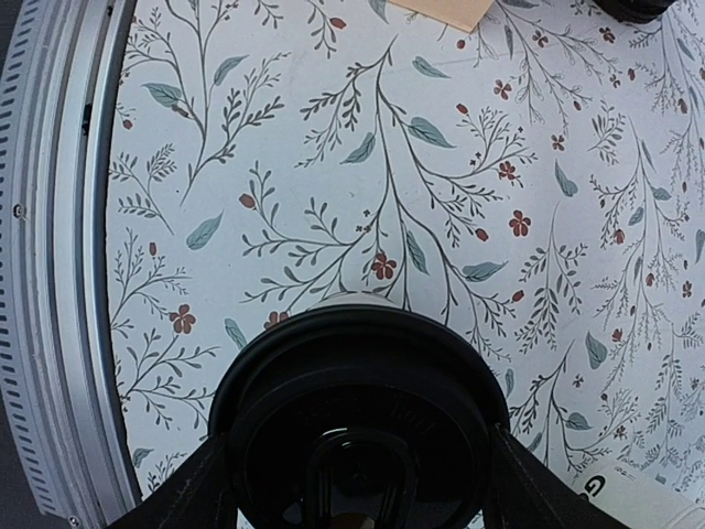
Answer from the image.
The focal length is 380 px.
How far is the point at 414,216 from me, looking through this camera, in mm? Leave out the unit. 226
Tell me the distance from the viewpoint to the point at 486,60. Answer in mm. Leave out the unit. 222
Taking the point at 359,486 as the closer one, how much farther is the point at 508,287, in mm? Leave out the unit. 149
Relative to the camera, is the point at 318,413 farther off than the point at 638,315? no
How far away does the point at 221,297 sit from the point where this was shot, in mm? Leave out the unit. 221
